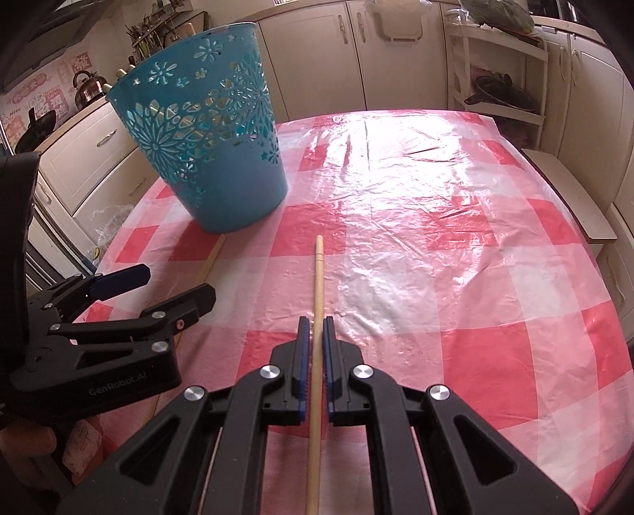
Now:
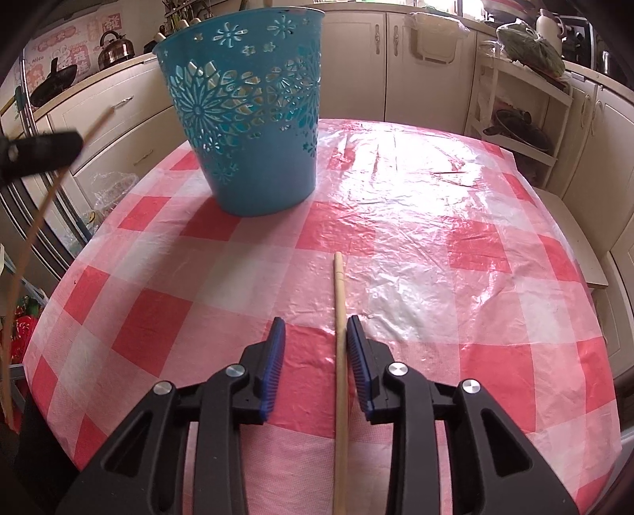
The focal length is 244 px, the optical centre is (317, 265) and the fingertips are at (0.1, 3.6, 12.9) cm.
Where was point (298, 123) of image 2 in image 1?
[250, 136]
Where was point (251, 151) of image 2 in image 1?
[211, 172]
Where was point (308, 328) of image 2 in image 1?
[284, 333]
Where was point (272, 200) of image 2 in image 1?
[245, 213]
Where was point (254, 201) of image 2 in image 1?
[228, 217]
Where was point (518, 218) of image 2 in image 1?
[503, 184]
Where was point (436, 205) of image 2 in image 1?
[411, 187]
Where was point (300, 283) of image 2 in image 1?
[275, 289]
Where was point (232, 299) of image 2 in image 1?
[217, 314]
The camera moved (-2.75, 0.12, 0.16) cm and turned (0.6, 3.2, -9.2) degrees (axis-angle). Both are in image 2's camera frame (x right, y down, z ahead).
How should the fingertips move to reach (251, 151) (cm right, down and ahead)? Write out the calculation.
Same point in image 1: (211, 172)
Lens distortion: too large to triangulate
Estimated depth ≈ 14.9 cm
Right of the camera ≈ -4.5 cm
Down from the camera ≈ -7.8 cm
Offset = (right, down, depth) − fingertips = (-4.5, -7.8, 14.9) − (0.1, 3.6, 12.9) = (-4.6, -11.4, 2.0) cm
Between the fingers? no
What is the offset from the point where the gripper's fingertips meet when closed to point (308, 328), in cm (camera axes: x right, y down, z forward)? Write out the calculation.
Same point in image 1: (284, 333)
Lens distortion: small
Corrected for the turn = (284, 333) rotated by (-0.6, -3.2, 9.2) degrees = (259, 329)
Disparity in x = 259 − 308 = -49 px
Pixels from centre = 259 − 317 = -58 px
Depth = (focal length × move right − pixels from centre × move ahead) / disparity = (244 × (-2.75) − (-58) × 0.16) / (-49) = (-671 − (-9.28)) / (-49) = -661.72 / (-49) = 13.5 cm
Right of the camera = (x − centre x) × depth / focal length = (308 − 317) × 13.5 / 244 = -0.5 cm
Down from the camera = (y − centre y) × depth / focal length = (328 − 265) × 13.5 / 244 = 3.5 cm
Offset = (right, down, depth) − fingertips = (-0.5, 3.5, 13.5) − (0.1, 3.6, 12.9) = (-0.6, -0.1, 0.6) cm
Between the fingers? maybe
